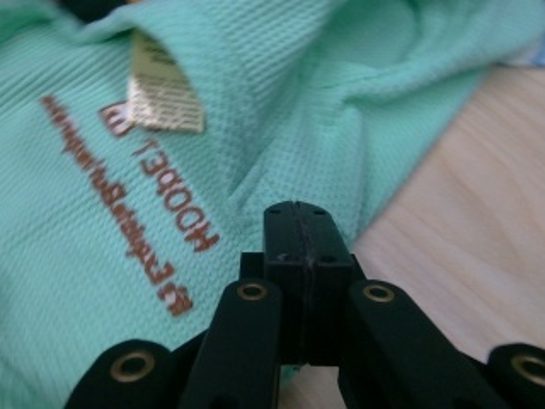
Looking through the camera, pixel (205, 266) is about 4 inches away.
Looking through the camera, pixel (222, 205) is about 4 inches away.
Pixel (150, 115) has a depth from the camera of 5 inches.
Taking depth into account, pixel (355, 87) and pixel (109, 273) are 4 inches apart.
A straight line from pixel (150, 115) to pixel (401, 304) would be 4 inches long.
